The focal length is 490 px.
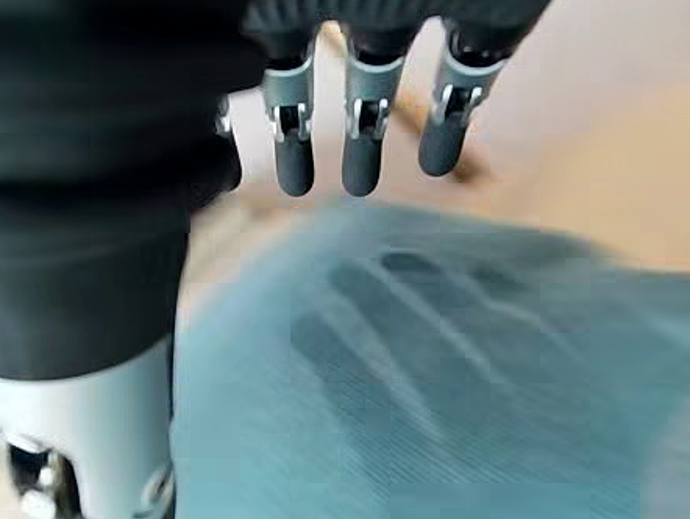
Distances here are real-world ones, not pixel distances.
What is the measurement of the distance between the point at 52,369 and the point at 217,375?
144 millimetres

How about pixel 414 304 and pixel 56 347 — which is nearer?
pixel 56 347

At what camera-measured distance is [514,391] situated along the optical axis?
153 mm

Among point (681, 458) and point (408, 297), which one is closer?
point (681, 458)

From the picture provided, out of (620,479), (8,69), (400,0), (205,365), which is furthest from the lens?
(205,365)

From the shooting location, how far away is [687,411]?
0.14 metres

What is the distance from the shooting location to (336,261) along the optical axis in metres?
0.23

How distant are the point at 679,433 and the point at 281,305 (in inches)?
5.66

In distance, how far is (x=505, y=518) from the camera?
12.5cm

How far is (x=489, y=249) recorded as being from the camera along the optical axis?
7.89 inches

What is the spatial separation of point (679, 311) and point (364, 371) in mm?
94

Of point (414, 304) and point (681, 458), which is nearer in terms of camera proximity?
point (681, 458)

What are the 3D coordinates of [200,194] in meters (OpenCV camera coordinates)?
(-0.018, -0.008, 0.059)

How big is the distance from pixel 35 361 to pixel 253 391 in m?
0.13

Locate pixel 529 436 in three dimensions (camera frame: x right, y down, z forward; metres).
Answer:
(0.049, 0.048, 0.139)

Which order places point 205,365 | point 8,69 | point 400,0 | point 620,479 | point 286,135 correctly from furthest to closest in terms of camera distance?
point 205,365 → point 286,135 → point 620,479 → point 400,0 → point 8,69

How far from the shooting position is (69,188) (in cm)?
4.6

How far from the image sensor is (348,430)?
162 mm

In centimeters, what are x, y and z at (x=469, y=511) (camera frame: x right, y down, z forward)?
(3.1, 6.4, 12.8)

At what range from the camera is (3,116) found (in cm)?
4.2

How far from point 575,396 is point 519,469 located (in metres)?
0.03

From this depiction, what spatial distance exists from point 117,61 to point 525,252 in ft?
0.56

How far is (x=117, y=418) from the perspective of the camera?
0.06 metres
